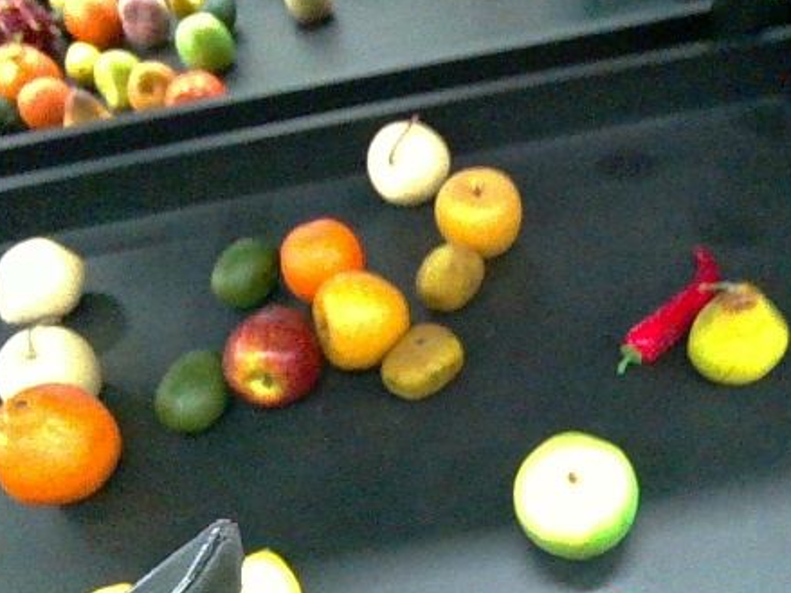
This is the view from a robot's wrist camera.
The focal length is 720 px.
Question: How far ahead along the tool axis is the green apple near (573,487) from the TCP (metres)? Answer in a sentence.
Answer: In the gripper's forward direction, the gap from the tips to the green apple near (573,487) measures 0.294m.

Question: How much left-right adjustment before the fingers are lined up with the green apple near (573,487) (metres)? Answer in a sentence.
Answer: The lateral offset of the green apple near (573,487) from the gripper fingertips is 0.059m right.

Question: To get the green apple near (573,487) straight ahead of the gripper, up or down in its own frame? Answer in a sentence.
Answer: To aim directly at the green apple near (573,487), the end effector must shift, in its own frame, down.

